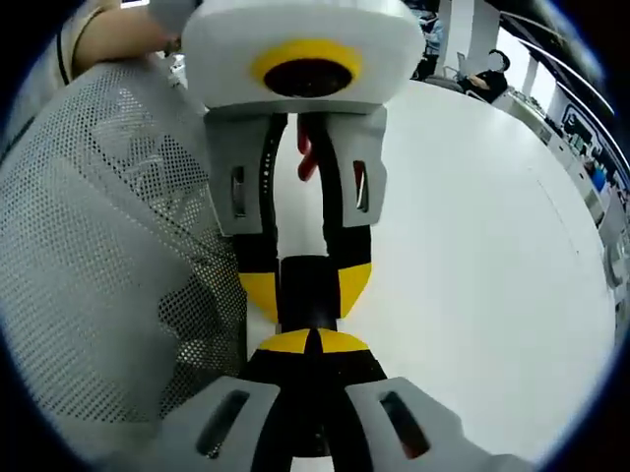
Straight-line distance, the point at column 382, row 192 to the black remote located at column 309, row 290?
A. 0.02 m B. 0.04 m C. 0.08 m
C
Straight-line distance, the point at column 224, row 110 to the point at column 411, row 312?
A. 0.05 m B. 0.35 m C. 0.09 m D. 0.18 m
D
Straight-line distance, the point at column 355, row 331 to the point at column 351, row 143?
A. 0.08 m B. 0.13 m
B
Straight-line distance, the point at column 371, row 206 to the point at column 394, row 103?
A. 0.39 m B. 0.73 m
A
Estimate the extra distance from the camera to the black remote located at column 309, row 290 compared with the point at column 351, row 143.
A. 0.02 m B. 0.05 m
B
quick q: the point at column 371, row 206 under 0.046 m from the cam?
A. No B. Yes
A
